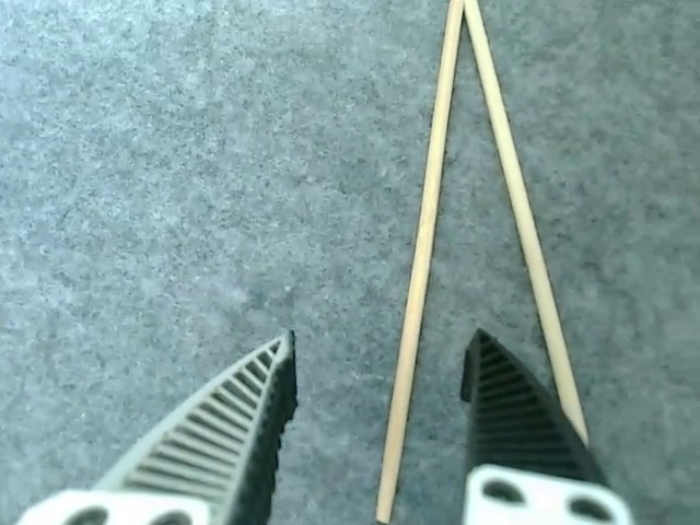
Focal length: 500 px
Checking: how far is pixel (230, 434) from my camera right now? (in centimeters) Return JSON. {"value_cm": 9.2}
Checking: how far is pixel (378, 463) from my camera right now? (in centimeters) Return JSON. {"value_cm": 17.5}
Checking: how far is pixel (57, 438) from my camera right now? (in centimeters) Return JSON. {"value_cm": 17.5}
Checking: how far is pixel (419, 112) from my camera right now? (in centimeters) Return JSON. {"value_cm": 17.5}
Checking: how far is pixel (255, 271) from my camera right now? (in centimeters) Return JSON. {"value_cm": 17.5}
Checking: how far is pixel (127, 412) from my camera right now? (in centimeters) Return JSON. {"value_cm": 17.4}
